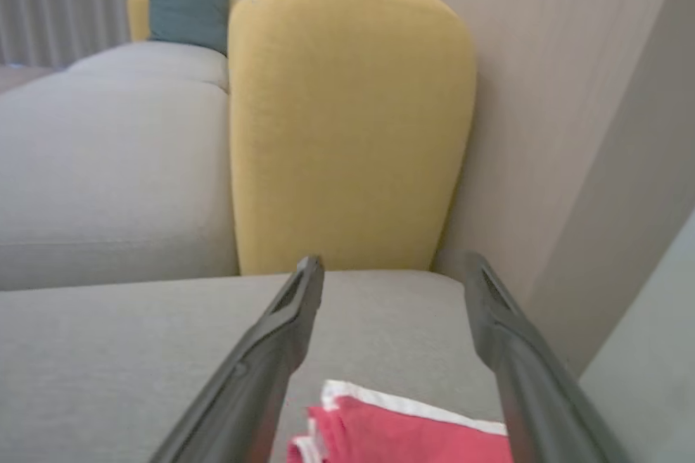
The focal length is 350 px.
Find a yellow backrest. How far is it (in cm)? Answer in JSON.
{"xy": [350, 52], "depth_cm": 36.4}
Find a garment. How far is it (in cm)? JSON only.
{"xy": [373, 426], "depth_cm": 19.2}
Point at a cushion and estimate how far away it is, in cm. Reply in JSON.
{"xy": [79, 365], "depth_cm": 23.4}
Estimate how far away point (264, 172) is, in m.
0.411
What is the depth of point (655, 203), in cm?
38.9
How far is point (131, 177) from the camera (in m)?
0.526
